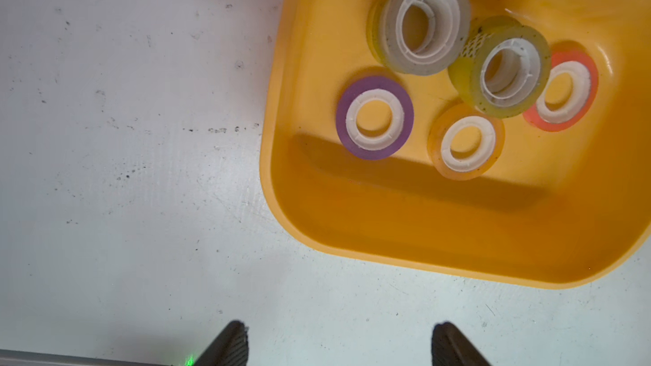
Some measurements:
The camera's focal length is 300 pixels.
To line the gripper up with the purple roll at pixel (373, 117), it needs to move 26 millimeters to the right.
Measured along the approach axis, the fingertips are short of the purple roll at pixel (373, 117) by 139 millimeters.
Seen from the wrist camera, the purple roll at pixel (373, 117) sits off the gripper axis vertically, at 25 millimeters up.
